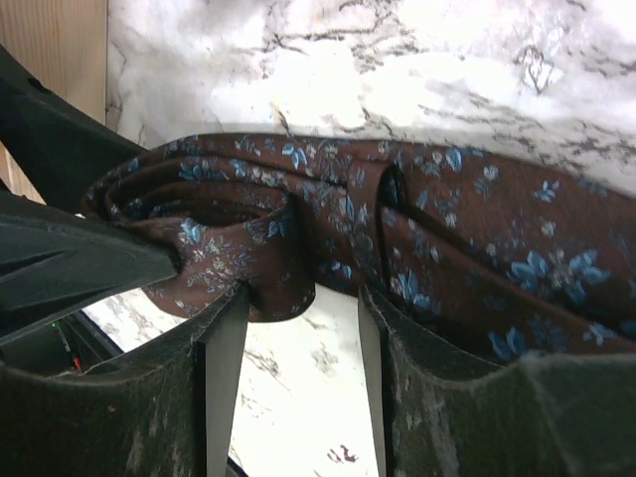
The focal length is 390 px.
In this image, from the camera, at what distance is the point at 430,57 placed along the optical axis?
0.375 ft

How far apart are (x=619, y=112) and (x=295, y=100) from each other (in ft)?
0.336

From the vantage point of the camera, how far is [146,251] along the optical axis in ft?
0.479

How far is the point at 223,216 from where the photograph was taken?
15.4cm

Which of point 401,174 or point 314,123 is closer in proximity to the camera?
point 401,174

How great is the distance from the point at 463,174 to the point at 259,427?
0.204 m

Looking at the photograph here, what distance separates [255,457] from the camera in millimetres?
255

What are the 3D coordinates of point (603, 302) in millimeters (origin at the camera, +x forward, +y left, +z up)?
(91, -67, -15)

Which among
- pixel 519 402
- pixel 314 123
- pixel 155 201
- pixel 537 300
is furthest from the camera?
pixel 155 201

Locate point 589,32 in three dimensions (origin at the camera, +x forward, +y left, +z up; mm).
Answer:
(91, -63, 49)

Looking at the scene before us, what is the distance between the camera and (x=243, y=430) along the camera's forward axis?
25.4 cm

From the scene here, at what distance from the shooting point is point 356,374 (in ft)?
0.569

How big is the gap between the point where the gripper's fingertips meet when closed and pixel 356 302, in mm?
24

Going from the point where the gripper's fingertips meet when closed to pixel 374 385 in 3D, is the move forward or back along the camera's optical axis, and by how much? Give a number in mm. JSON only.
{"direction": "back", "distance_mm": 37}

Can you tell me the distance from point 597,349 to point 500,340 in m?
0.023

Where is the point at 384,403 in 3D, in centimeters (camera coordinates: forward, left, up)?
(9.3, -1.5, -3.9)

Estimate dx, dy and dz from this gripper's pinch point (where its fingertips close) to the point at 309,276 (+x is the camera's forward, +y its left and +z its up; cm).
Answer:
(0.7, -0.1, 0.5)

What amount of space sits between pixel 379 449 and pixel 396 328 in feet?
0.117

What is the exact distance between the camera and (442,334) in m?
0.118

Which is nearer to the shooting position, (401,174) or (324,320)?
(401,174)

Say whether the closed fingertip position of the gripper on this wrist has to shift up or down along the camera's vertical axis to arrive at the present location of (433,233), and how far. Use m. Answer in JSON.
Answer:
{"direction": "up", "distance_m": 0.022}

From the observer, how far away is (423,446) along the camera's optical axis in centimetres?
6.2

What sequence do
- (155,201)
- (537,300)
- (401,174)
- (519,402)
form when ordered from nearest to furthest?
1. (519,402)
2. (537,300)
3. (401,174)
4. (155,201)

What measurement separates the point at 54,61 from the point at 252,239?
6.53 inches

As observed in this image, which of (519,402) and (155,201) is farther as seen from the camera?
(155,201)

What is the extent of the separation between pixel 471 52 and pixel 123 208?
0.472ft

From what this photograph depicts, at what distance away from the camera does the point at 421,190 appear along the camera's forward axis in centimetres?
11.7
